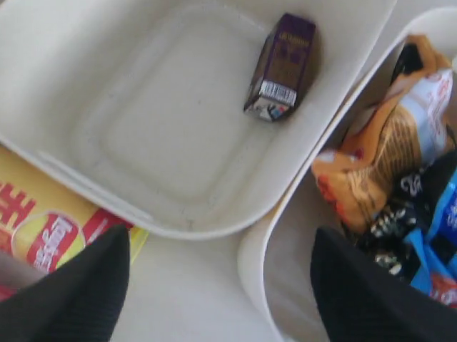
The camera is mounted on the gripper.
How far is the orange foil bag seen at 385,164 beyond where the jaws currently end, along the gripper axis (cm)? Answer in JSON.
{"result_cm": 10.6}
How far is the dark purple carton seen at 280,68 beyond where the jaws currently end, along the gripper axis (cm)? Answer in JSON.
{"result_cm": 20.3}
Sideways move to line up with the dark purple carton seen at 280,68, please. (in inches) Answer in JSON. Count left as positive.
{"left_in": -1.9}
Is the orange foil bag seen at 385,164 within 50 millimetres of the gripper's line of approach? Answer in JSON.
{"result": false}
